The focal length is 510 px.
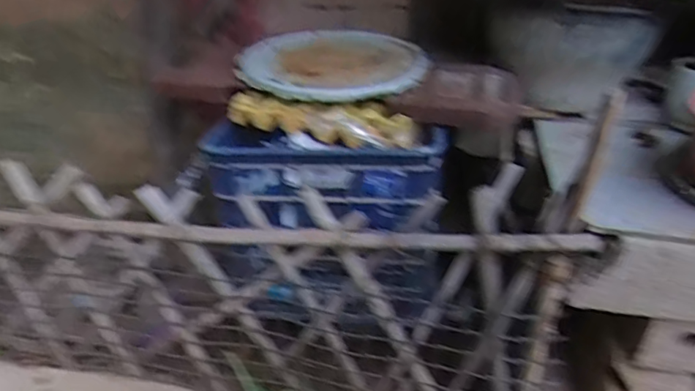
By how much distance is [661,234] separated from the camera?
25.02 inches

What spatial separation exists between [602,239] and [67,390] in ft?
3.11

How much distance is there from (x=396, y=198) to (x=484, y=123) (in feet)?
0.56

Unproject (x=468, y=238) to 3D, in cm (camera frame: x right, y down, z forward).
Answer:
(15.7, 5.6, 66.9)

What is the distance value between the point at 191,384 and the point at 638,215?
0.78 meters

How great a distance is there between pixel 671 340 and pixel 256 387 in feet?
2.17

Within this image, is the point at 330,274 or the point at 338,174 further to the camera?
the point at 330,274

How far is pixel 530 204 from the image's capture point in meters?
0.91

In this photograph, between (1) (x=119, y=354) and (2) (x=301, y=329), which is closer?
(2) (x=301, y=329)

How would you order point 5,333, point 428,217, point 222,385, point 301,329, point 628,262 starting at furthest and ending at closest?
1. point 5,333
2. point 222,385
3. point 301,329
4. point 428,217
5. point 628,262

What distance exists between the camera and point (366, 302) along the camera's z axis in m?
0.77

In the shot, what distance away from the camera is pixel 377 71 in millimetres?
900

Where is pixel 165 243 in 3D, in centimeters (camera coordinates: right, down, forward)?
(-27.5, 7.3, 77.9)

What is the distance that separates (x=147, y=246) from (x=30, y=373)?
459 mm

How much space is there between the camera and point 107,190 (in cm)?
150.4

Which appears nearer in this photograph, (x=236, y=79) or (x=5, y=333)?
(x=236, y=79)

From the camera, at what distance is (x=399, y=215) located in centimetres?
76.0

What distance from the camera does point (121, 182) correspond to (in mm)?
1469

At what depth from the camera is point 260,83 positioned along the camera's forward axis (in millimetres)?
782

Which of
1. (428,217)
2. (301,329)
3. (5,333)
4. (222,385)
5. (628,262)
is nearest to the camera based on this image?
(628,262)

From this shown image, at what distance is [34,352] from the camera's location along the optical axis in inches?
40.90

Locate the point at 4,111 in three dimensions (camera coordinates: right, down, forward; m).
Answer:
(-0.942, -0.230, 1.415)

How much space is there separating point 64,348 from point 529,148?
925 mm
